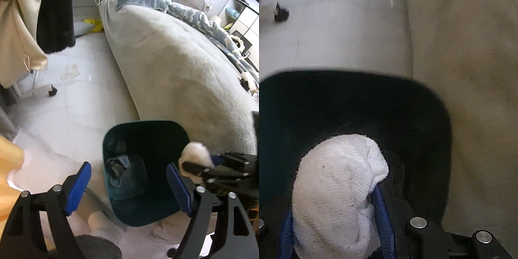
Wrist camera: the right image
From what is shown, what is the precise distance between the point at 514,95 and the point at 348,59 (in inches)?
19.33

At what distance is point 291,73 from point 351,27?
0.419 metres

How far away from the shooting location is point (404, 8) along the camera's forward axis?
588 mm

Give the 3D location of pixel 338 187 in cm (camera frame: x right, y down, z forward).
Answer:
(-1.9, 2.3, 8.4)

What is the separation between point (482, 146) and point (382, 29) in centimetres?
51.7

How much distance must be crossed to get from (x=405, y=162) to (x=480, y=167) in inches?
12.10

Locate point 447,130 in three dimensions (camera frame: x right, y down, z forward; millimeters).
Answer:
(55, 1, 203)

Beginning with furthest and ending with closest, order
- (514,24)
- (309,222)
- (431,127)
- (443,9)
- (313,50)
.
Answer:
(313,50) → (431,127) → (443,9) → (514,24) → (309,222)

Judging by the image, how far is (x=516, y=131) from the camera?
0.107 meters

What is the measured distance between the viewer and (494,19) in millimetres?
123

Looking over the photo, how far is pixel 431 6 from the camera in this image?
245 millimetres

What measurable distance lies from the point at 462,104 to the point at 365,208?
115mm

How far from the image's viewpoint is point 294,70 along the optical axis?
213 millimetres

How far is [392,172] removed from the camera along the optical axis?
43.7 cm

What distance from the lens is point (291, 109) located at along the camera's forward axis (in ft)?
0.908

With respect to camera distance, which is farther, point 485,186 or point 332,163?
point 485,186

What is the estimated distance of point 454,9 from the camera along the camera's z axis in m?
0.175

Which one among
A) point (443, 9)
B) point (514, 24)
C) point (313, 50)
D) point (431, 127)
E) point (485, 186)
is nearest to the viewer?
point (514, 24)

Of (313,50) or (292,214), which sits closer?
(292,214)

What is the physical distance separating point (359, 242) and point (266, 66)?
60.7 centimetres

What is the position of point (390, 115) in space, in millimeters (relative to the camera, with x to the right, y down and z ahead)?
(3, -19, 300)

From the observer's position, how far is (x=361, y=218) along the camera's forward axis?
9.0cm

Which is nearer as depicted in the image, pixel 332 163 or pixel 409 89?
pixel 332 163
